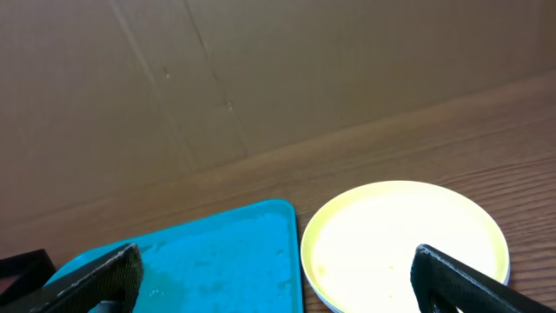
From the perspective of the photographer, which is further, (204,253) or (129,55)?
(129,55)

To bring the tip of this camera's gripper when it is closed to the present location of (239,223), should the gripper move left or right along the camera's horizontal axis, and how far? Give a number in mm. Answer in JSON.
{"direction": "left", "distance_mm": 56}

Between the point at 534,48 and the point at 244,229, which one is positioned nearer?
the point at 244,229

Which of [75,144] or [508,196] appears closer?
[508,196]

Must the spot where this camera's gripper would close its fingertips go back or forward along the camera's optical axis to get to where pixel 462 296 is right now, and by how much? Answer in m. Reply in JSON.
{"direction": "back", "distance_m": 0.025}

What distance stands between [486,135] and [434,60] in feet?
0.645

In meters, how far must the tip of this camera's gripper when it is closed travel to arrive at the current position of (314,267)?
0.219

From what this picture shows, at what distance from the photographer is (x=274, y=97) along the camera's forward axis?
60.2 cm

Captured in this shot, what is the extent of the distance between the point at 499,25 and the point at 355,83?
26.6 cm

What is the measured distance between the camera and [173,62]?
1.921ft

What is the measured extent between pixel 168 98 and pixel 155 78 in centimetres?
4.8

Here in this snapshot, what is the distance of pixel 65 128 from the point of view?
671mm

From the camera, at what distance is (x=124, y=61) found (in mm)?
592

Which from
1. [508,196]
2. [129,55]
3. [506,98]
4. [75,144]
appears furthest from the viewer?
[75,144]

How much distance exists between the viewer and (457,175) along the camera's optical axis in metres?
0.368

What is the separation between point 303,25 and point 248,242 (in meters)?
0.405

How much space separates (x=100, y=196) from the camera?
2.466 feet

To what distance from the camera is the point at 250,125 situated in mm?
633

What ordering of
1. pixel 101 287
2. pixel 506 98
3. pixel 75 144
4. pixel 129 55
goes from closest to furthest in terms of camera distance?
pixel 101 287 → pixel 506 98 → pixel 129 55 → pixel 75 144

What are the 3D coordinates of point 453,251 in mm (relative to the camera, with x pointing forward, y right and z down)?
(266, 170, 92)

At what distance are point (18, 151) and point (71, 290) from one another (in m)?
0.890

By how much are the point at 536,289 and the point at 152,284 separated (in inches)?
16.13

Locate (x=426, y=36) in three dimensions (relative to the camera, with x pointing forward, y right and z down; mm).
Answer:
(526, 283, -224)

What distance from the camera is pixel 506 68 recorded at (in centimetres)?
53.6

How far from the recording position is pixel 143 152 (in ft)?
2.244

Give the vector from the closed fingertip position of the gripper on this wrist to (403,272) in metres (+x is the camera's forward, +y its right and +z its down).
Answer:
(0.170, 0.121, 0.076)

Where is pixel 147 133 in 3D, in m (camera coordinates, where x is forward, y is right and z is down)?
(0.661, -0.302, -0.052)
